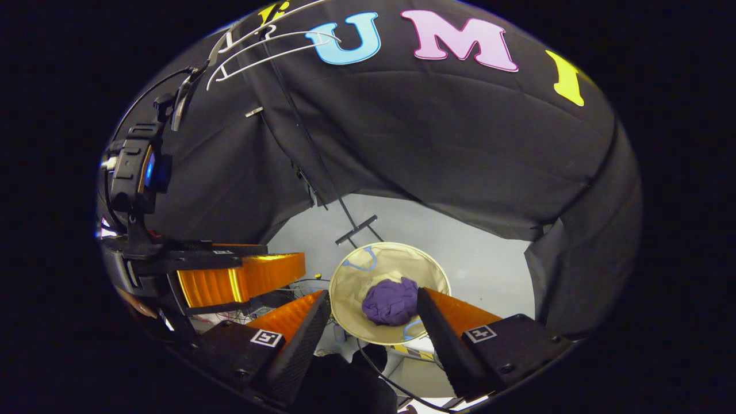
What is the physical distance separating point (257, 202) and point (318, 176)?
1.495 ft

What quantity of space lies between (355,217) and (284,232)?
502mm

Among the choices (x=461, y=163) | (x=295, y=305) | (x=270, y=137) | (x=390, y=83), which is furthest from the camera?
(x=270, y=137)

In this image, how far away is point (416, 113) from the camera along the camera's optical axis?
1.697 ft

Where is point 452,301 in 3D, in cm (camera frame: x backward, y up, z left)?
(-10.9, -7.3, -6.0)

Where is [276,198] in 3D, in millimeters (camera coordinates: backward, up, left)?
(-1078, 97, 595)

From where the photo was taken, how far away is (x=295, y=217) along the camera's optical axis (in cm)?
118.1

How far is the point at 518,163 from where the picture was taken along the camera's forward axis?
1.495ft

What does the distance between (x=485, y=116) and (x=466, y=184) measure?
0.326m

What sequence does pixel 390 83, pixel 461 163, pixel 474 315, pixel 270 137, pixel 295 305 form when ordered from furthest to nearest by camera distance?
pixel 270 137 > pixel 461 163 > pixel 390 83 > pixel 295 305 > pixel 474 315

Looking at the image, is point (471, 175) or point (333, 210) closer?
point (471, 175)

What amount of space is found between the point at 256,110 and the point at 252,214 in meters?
0.750

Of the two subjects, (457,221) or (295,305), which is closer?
(295,305)

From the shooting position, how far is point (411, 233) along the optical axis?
34.05 inches

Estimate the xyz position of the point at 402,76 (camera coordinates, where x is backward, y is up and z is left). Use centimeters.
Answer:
(-41.7, 47.6, -10.2)

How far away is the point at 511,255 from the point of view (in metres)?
0.633

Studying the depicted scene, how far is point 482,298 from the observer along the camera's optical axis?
0.570 m

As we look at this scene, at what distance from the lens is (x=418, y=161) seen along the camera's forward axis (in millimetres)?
681

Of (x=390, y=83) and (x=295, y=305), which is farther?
(x=390, y=83)

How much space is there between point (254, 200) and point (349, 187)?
0.618 m

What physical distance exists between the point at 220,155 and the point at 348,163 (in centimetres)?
71.5

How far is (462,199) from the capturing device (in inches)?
28.48

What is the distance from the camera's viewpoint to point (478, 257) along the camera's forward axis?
690 mm
